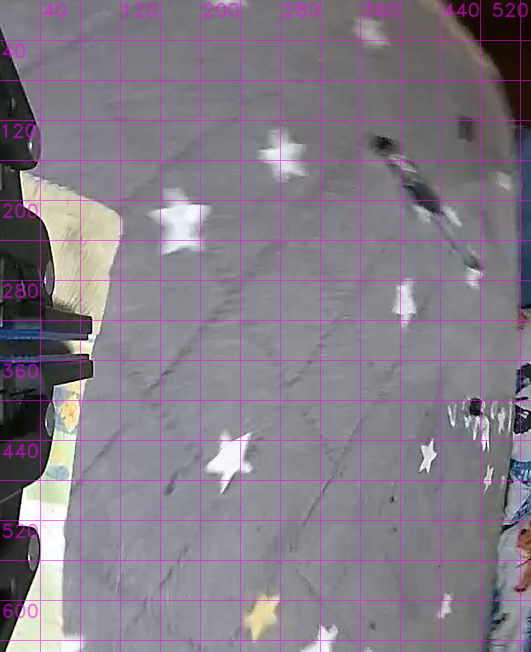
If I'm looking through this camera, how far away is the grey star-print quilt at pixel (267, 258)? 254 millimeters.
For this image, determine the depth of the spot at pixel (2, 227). 86 millimeters.
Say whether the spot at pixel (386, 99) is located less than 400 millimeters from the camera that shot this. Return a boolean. True
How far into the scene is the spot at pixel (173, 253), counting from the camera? 214 millimeters.
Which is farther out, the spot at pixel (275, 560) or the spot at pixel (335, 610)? The spot at pixel (335, 610).
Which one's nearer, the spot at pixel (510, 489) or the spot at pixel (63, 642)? The spot at pixel (63, 642).
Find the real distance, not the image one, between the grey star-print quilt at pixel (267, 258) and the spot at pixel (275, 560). 131 millimeters.
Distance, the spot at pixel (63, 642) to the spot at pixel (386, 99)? 321 millimeters.
